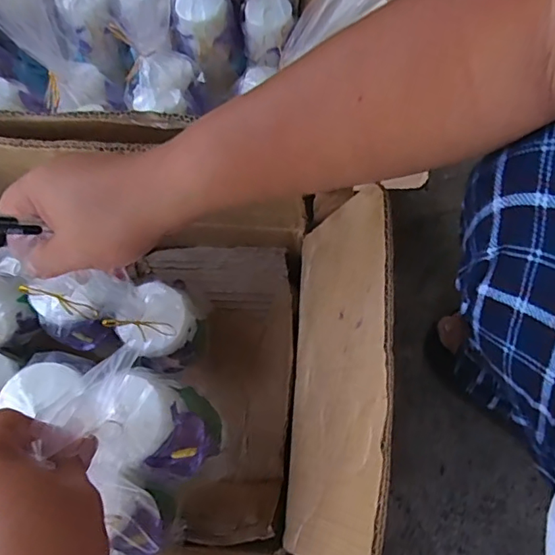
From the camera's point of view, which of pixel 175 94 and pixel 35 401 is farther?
pixel 175 94

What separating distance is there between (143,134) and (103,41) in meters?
0.254

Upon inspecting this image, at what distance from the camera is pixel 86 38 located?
533mm

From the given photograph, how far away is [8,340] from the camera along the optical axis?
16.59 inches

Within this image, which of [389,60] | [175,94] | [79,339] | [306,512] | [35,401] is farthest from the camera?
[175,94]

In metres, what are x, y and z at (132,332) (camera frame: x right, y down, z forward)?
(-0.104, 0.040, 0.376)

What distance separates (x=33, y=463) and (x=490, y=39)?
26.1 cm

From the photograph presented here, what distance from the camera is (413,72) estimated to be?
0.234 meters

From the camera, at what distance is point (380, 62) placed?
0.238m

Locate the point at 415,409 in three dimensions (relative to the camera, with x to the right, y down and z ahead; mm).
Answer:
(168, 161, 610)

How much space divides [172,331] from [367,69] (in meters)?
0.231

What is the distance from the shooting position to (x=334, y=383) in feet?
1.165

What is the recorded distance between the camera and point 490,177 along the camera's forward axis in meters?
0.273

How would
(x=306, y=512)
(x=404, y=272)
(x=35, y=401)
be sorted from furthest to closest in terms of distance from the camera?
(x=404, y=272), (x=306, y=512), (x=35, y=401)

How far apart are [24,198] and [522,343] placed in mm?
280

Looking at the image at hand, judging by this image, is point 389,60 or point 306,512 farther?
point 306,512

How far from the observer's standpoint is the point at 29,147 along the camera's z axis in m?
0.354

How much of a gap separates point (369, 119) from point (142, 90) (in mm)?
289

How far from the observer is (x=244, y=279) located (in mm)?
510

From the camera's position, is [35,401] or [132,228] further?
[35,401]

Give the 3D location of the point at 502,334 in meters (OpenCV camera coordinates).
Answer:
(0.125, 0.032, 0.276)

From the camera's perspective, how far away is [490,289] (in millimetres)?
278

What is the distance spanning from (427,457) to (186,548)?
32.4cm
